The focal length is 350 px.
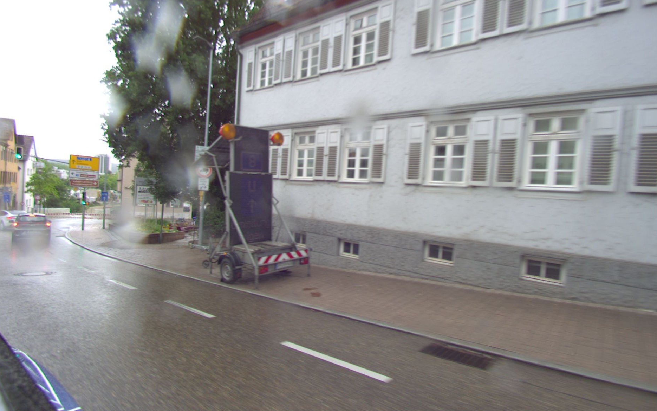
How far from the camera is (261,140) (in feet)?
27.7

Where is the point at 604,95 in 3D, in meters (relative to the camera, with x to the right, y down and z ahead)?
(4.67, -1.81, 6.01)

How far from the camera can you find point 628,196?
577cm

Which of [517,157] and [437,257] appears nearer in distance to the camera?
[517,157]

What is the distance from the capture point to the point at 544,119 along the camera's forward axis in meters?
6.80

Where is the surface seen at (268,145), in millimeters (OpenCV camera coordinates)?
(-1483, -1453, 8674)

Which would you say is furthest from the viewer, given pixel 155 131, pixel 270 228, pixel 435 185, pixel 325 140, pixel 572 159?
pixel 155 131

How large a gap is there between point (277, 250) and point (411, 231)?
3.12 metres

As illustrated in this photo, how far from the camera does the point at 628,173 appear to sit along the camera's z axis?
5764mm

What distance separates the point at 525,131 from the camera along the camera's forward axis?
6679 mm

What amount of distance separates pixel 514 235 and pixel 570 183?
4.20 ft

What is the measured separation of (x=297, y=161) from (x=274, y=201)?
7.10 feet

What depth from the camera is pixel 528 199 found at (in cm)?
663

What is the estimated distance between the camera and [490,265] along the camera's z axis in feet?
23.0

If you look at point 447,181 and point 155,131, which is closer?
point 447,181

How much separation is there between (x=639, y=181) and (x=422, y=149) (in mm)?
3748

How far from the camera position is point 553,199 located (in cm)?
643

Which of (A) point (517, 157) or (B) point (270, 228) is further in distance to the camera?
(B) point (270, 228)

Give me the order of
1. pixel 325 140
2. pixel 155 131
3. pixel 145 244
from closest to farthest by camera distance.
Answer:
pixel 325 140 → pixel 155 131 → pixel 145 244

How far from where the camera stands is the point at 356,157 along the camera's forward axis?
9276 millimetres

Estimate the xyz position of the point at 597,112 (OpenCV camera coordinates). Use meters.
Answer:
(4.54, -1.53, 6.00)

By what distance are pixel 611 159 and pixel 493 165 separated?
5.95 ft

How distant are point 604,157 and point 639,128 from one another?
2.00ft
